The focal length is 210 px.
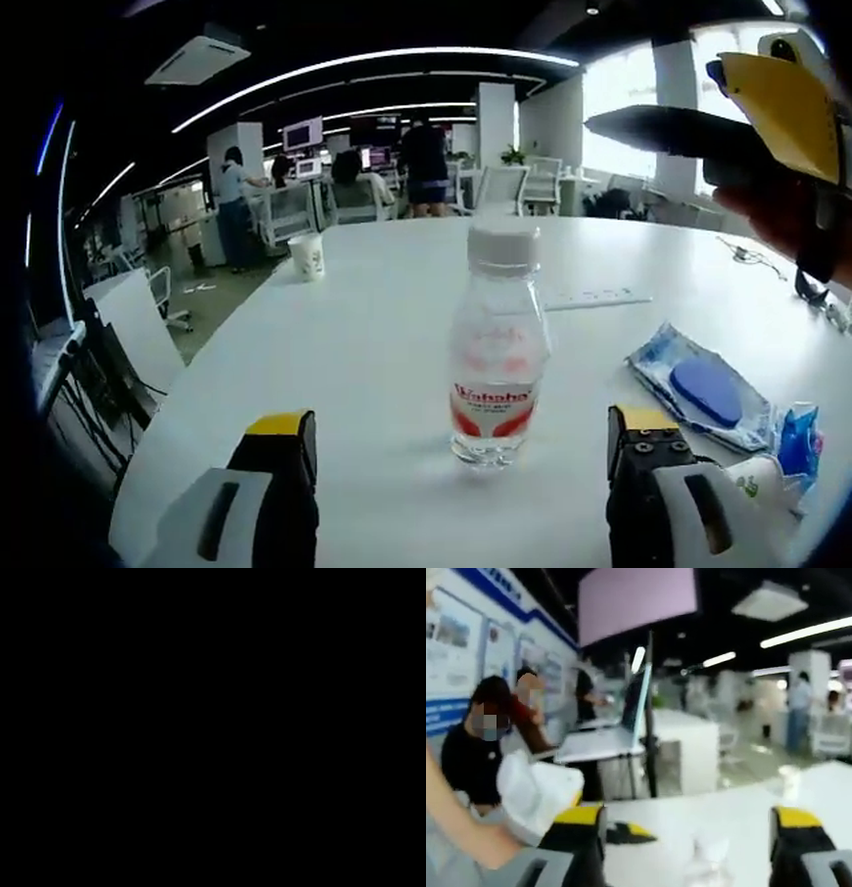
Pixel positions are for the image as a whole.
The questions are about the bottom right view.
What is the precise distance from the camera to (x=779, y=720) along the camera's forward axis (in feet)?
12.040

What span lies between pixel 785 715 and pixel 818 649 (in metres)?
2.337

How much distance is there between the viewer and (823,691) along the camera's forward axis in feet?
11.824

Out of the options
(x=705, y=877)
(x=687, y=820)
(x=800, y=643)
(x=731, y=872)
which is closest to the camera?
(x=705, y=877)

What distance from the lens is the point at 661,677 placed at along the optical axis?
16.591 ft

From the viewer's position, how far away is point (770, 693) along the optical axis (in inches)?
168.37

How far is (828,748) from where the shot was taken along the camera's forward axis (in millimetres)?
1756

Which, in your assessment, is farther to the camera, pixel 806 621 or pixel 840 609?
pixel 806 621

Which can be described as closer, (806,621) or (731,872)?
(731,872)

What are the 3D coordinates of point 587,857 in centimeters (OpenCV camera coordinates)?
(-2.3, 5.1, 7.0)

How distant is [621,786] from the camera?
1.993m

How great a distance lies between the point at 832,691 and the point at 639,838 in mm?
2719

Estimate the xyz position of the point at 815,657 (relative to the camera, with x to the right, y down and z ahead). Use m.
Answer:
(4.265, -1.745, 3.541)

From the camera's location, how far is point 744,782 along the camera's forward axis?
2248 mm

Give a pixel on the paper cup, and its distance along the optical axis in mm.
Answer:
(787, 780), 465 mm

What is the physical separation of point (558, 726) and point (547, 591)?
2499 millimetres

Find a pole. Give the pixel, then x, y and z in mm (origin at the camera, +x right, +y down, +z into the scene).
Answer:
(650, 732), at (42, 19, 751)

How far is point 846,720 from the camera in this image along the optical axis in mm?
1514

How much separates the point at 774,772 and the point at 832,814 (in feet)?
8.228
